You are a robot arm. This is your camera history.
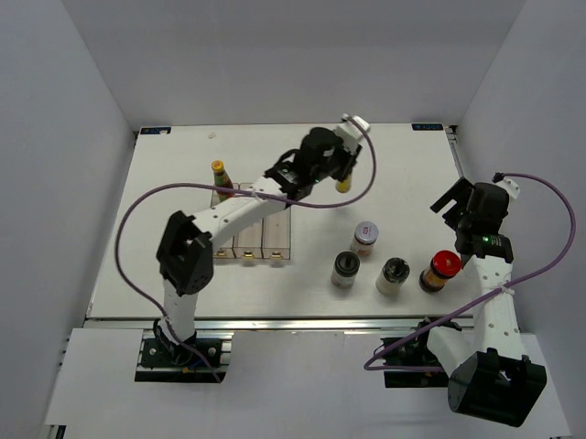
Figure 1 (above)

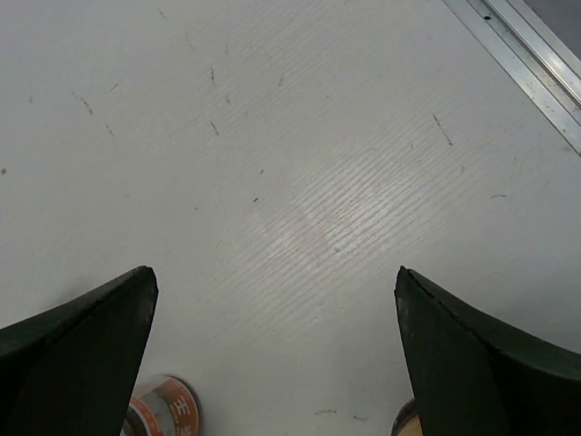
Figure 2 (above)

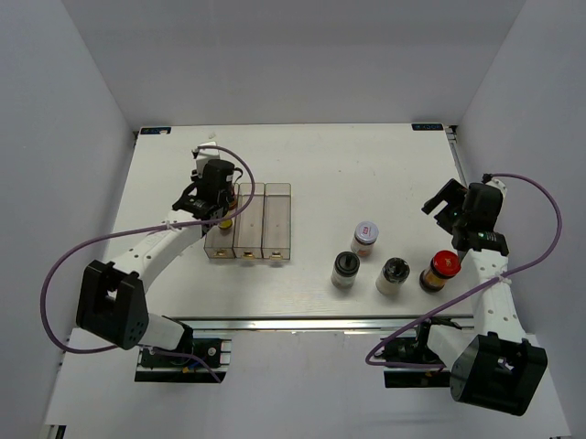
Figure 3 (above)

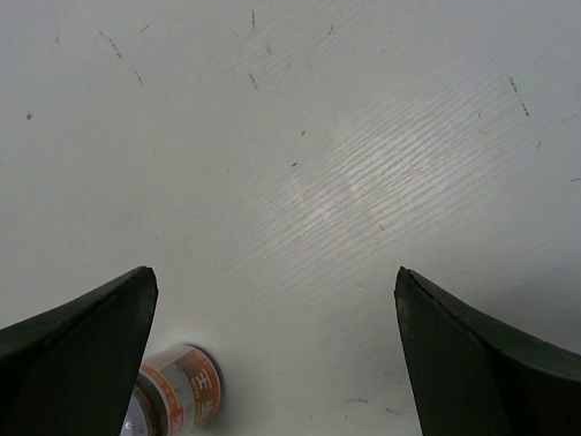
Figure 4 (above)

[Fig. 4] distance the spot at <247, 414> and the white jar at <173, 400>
6.7 cm
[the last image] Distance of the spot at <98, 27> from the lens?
38.3 cm
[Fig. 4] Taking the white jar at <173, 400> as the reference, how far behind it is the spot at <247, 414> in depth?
4.4 cm
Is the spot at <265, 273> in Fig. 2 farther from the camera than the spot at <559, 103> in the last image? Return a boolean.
true
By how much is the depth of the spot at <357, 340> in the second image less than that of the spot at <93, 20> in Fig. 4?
7.3 cm
